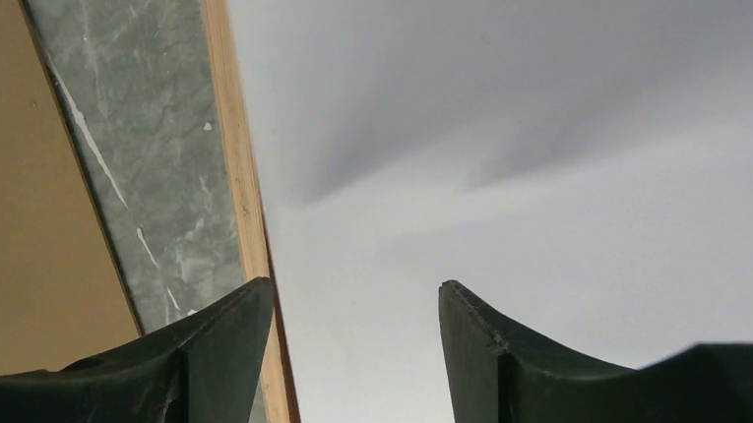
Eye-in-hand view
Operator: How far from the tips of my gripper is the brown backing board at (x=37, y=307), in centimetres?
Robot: Approximately 25.8 cm.
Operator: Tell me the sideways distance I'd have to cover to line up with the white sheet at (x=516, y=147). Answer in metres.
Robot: Roughly 0.071 m to the right for the white sheet at (x=516, y=147).
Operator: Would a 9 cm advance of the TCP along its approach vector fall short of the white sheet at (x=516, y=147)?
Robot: No.
